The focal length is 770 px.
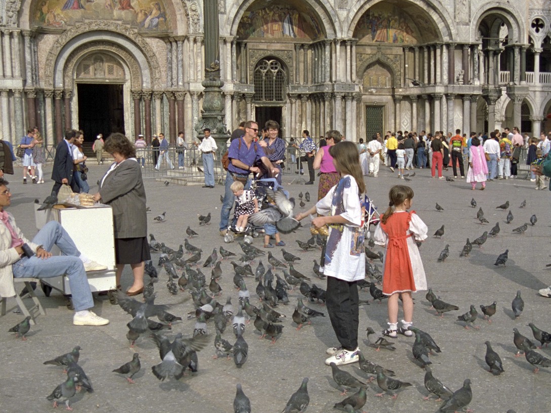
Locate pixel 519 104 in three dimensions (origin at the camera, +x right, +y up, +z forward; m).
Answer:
(11.62, 4.88, 36.88)

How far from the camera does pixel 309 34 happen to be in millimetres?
32461

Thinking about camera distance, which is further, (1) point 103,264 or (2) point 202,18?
(2) point 202,18

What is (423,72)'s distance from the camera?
33.8 m

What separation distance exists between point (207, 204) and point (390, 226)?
9.72 meters

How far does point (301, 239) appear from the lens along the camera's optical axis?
11821 millimetres

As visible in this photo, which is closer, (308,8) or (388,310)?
(388,310)

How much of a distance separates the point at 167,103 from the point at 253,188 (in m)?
19.2

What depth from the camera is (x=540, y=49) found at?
123ft

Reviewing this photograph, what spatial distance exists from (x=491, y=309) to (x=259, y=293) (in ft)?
7.30

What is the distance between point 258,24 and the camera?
3172 centimetres

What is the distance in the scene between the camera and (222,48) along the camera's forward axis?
1159 inches

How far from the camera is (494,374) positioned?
5.61 m

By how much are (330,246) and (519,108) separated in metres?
33.7

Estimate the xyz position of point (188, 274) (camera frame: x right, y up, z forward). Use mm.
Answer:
(-951, -738, 8432)

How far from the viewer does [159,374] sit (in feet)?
17.6

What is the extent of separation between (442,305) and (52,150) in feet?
75.2

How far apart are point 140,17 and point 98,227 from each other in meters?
23.1

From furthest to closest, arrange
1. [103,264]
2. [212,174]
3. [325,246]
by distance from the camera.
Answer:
1. [212,174]
2. [103,264]
3. [325,246]

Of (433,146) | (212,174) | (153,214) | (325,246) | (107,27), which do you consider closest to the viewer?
(325,246)

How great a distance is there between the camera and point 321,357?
19.9ft

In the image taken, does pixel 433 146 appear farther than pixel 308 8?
No

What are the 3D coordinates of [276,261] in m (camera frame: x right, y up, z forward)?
(0.01, -0.66, 9.41)
